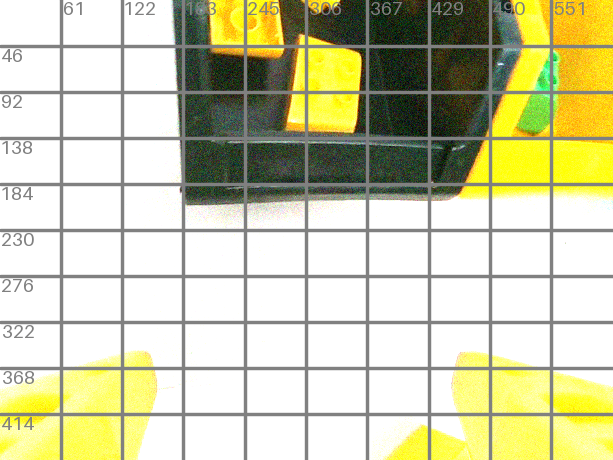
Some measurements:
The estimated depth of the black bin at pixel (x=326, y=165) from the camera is 15 centimetres.
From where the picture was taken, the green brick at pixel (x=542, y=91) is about 20 centimetres away.
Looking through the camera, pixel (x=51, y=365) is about 14 centimetres away.
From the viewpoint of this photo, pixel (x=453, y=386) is 9 centimetres away.
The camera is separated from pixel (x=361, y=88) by 21 centimetres.
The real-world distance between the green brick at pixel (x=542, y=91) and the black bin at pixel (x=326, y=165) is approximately 14 centimetres.
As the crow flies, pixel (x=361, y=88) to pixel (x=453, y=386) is 16 centimetres.
